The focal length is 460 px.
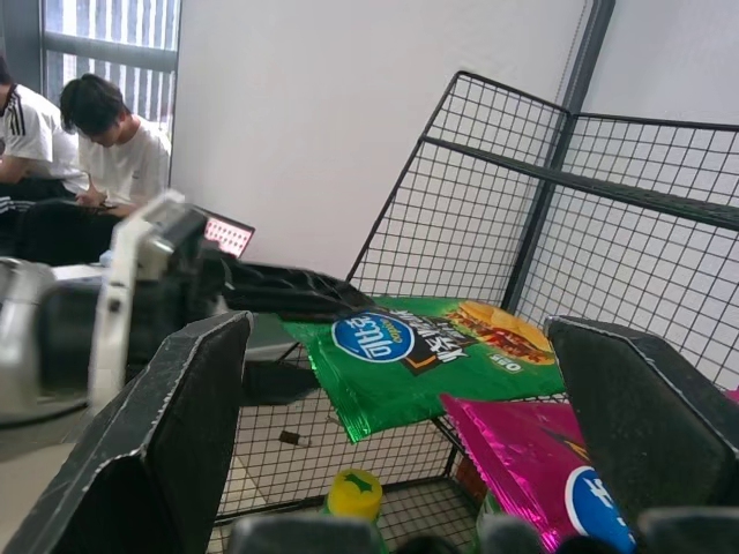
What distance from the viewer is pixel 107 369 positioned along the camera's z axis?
0.555 feet

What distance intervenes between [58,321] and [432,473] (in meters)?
0.436

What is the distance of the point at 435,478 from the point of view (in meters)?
0.501

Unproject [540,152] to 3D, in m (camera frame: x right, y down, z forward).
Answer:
(0.295, -0.209, 0.756)

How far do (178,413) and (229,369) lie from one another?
2.2cm

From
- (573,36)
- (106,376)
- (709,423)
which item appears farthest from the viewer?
(573,36)

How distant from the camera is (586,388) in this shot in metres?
0.087

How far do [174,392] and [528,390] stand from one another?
0.627 ft

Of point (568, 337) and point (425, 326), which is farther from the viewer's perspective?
point (425, 326)

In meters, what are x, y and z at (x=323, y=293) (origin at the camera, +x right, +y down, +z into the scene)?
(-0.021, 0.008, 0.238)

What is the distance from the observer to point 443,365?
0.735ft

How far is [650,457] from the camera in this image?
0.226 feet

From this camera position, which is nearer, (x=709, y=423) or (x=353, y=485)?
(x=709, y=423)

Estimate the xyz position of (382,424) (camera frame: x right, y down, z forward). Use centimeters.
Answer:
(0.8, 5.9, 18.3)

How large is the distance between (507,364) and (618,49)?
665mm

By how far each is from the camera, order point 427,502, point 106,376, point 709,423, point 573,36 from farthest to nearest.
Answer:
1. point 573,36
2. point 427,502
3. point 106,376
4. point 709,423

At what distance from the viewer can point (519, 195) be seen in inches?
30.62

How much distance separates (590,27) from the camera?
0.697m

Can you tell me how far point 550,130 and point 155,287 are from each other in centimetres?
70.8

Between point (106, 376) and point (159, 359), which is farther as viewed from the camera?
point (106, 376)

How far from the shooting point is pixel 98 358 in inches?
6.70

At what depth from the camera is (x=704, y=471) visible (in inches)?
2.37

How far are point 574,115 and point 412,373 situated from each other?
24.42 inches
